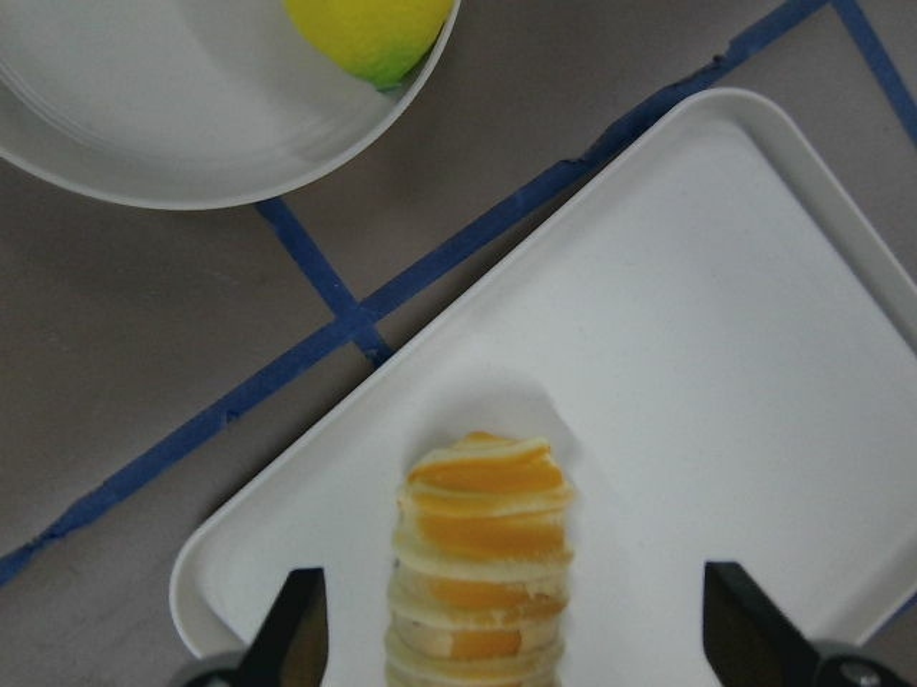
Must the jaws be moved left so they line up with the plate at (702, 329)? no
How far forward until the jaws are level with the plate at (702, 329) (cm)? 11.6 cm
